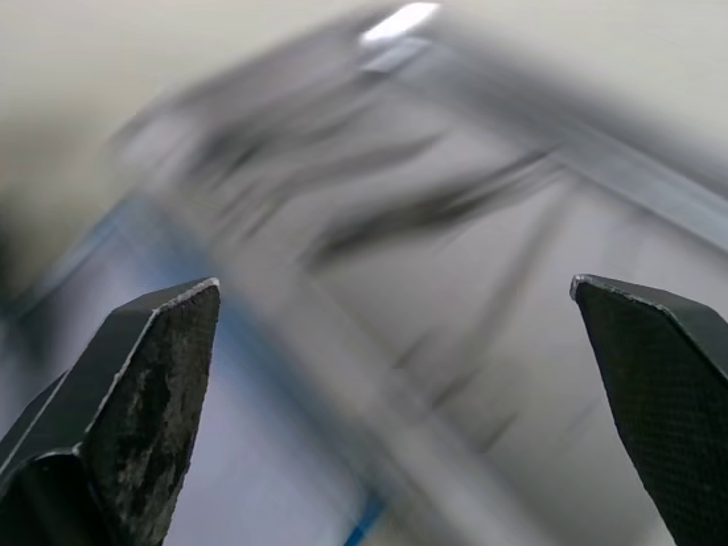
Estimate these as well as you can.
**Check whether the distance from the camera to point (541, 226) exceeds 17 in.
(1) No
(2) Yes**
1

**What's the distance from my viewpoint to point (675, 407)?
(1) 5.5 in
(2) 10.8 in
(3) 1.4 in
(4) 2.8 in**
4

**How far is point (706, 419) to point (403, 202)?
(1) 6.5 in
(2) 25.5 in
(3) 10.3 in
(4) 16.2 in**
1

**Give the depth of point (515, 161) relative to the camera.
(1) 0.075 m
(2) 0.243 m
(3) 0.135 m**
2

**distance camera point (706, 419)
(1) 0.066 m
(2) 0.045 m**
1

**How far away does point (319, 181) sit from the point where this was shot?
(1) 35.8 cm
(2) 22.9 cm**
2

